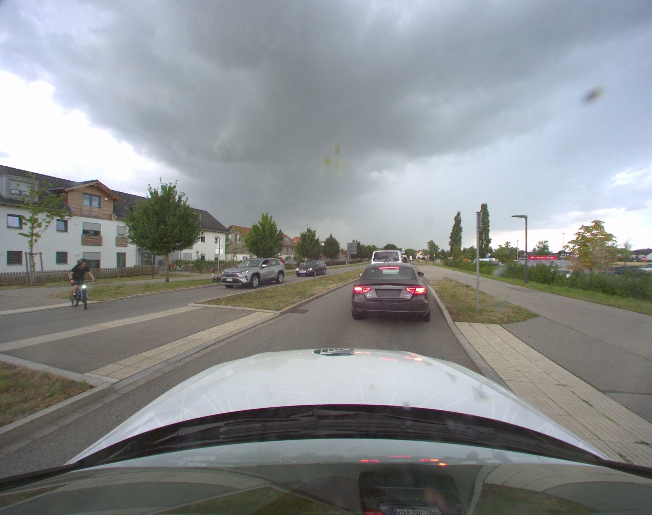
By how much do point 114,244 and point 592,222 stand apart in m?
42.3

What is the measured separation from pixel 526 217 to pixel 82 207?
3661cm

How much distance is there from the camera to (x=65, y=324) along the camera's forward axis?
6.04 m

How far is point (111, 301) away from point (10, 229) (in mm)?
20025

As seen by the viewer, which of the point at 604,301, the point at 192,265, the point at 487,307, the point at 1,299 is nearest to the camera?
the point at 487,307

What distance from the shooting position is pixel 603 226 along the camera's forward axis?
16.5 metres

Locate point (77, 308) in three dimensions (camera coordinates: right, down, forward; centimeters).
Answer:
(-823, 170, 793)

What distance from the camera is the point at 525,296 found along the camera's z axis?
9.38m

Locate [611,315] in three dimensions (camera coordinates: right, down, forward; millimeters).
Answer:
(7183, 1501, 6238)

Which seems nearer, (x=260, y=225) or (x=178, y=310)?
(x=178, y=310)

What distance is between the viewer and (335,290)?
11.7m

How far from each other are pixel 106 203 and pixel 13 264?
8.65m

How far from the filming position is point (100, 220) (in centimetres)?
2490

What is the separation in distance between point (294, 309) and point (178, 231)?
40.1ft

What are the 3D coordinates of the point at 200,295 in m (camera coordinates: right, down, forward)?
(-5.68, 1.70, 10.64)

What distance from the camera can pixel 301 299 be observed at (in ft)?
28.6

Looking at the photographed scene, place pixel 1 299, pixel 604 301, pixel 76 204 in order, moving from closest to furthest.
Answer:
pixel 604 301, pixel 1 299, pixel 76 204

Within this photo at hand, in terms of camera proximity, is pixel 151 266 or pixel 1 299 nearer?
pixel 1 299

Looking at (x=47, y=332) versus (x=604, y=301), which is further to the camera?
(x=604, y=301)

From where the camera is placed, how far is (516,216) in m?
14.3

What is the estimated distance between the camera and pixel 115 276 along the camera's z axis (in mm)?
22782

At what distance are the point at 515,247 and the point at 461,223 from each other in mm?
43754

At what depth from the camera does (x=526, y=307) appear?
6.91 m
